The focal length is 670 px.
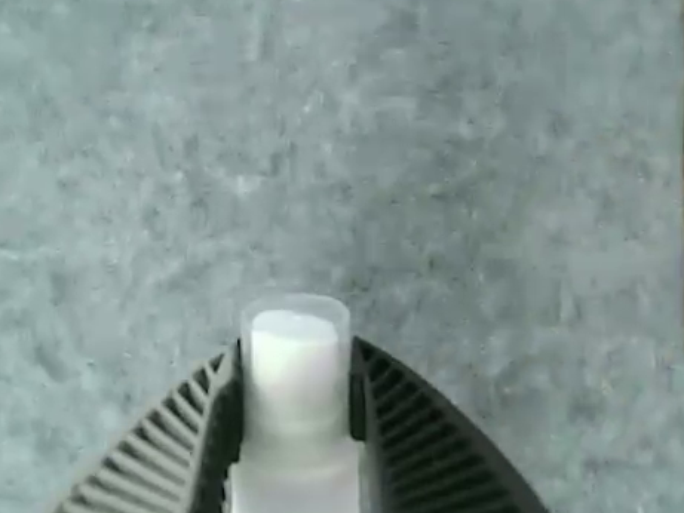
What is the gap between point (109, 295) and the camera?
0.21 meters

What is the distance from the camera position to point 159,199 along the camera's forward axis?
0.705 feet

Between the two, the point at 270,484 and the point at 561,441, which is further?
the point at 561,441

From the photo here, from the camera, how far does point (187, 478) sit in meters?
0.09

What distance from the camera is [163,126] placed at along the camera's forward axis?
219 mm

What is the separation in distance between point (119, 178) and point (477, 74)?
0.12 meters

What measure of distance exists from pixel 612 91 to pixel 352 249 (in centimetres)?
10.5

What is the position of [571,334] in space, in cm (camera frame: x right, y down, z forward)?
(7.4, 2.5, 21.7)

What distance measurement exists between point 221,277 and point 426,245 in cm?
6.7

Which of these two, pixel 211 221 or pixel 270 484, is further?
pixel 211 221

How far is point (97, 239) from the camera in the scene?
0.21m

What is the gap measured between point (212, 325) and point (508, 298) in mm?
95

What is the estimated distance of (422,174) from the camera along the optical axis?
22.3 centimetres

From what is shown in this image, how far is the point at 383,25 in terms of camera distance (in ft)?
0.76

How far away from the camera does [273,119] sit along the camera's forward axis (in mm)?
222

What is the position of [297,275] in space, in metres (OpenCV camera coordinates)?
(-0.014, 0.006, 0.213)

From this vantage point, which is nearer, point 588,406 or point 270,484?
point 270,484

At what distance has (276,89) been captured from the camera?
0.22 metres

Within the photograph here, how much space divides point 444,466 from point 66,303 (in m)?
0.15

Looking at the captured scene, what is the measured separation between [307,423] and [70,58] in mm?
161

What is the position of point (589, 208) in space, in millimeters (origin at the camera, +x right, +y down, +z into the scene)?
(82, -16, 225)
